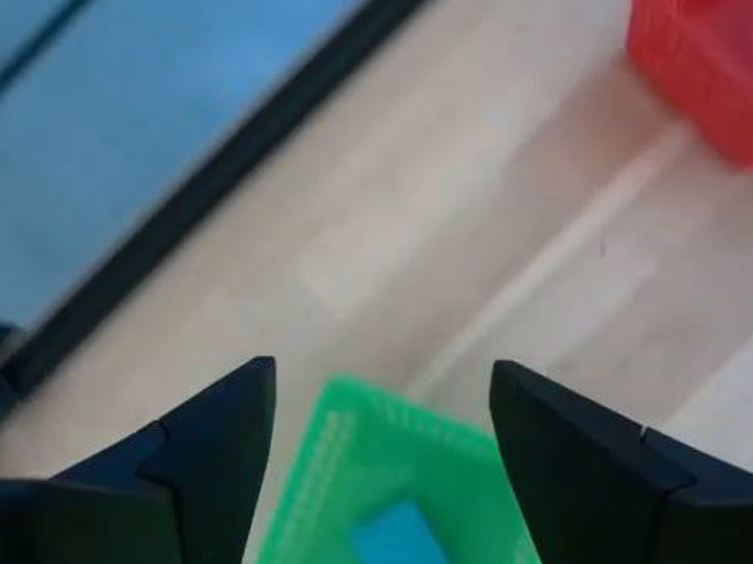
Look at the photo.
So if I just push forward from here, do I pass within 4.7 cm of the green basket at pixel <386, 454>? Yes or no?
no

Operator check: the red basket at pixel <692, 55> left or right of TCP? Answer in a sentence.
The red basket at pixel <692, 55> lies to the gripper's right.

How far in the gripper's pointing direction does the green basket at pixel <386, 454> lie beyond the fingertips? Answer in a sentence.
Along where the gripper points, the separation between its tips and the green basket at pixel <386, 454> is 11.8 cm.

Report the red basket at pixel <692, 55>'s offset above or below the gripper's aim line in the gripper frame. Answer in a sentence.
The up/down move of the end effector in its own frame that lines it up with the red basket at pixel <692, 55> is 7.5 cm up.

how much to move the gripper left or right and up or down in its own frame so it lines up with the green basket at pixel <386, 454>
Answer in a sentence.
In the gripper frame, pointing the fingers straight at the green basket at pixel <386, 454> calls for a shift of 1.6 cm right and 10.9 cm down.

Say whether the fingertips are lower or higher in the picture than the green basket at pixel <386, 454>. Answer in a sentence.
In the picture, the fingertips appear higher than the green basket at pixel <386, 454>.

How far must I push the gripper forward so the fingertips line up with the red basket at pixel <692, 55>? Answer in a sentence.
The forward distance from the fingertips along the gripper's pointing direction to the red basket at pixel <692, 55> is 14.9 cm.

